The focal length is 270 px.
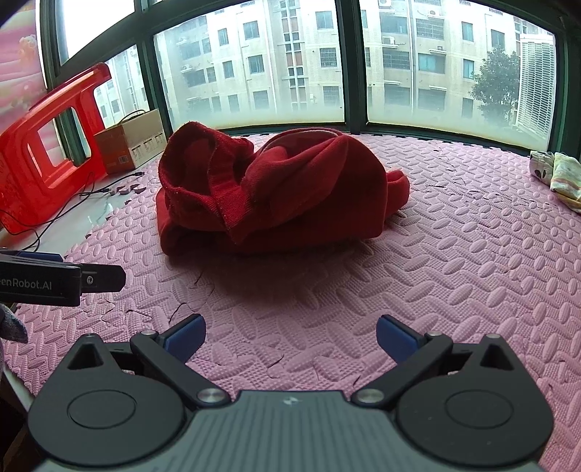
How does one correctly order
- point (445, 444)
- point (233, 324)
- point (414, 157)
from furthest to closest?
point (414, 157), point (233, 324), point (445, 444)

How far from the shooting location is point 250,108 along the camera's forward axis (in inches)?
26.76

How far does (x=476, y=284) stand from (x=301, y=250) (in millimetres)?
170

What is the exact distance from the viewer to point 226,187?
22.6 cm

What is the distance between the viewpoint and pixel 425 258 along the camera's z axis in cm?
23.3

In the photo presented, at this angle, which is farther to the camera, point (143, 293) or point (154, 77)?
point (154, 77)

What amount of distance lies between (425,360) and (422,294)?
14.8 centimetres

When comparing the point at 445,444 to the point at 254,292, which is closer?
the point at 445,444

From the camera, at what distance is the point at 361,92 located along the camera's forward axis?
555 mm

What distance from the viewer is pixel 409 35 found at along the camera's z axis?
0.43 meters

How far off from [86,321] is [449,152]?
0.66 m

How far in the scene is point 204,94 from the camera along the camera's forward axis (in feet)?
2.23

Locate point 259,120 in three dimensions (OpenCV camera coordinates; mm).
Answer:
(-85, -369, 698)

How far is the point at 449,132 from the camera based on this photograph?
55.1 centimetres

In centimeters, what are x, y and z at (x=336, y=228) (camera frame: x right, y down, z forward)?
(4.1, -2.0, 23.5)

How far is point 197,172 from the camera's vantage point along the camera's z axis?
23.9cm

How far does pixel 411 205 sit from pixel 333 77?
45.8 centimetres

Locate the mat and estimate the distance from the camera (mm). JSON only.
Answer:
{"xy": [454, 276], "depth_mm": 209}
